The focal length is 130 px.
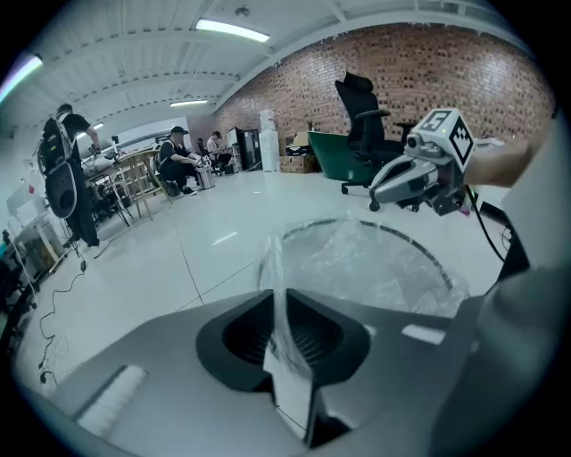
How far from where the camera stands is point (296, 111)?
209.0 cm

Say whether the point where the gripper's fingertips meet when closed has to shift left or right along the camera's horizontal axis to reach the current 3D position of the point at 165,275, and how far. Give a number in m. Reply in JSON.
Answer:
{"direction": "left", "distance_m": 0.529}

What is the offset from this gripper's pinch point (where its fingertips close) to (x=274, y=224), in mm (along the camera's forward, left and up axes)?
(671, 45, 68)

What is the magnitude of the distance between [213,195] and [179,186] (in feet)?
2.603

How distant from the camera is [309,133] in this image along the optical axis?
1.567 m

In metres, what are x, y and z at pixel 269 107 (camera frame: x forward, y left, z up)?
(2.430, 0.240, 2.670)

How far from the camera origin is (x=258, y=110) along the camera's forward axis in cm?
267.0

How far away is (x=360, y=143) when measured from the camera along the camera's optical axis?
0.745 meters

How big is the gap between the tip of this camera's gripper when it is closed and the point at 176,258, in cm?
72.7

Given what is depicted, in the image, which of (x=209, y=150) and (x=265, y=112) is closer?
(x=265, y=112)

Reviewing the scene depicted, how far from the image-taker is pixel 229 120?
357.5 centimetres

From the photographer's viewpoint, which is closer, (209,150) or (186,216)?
(186,216)

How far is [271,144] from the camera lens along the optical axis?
2.475 meters

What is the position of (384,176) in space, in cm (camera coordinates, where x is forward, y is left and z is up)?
(18.0, -16.8, 8.2)

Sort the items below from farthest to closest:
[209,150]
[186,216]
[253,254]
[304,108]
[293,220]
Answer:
[209,150], [304,108], [186,216], [293,220], [253,254]

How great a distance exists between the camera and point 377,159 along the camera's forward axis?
81.1cm

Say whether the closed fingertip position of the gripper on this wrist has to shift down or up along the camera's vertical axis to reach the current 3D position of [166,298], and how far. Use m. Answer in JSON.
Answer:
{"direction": "down", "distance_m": 0.217}

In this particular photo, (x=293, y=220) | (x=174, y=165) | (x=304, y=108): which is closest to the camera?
(x=293, y=220)

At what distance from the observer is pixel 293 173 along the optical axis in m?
2.321

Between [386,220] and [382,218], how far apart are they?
0.030 metres

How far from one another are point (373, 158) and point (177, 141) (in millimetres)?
2545

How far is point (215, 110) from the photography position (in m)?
3.825

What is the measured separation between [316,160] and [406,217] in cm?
188.4

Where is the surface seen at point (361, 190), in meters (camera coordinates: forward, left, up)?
(1.203, -0.807, 0.363)

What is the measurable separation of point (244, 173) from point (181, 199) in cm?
166.1

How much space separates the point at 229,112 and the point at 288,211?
15.191ft
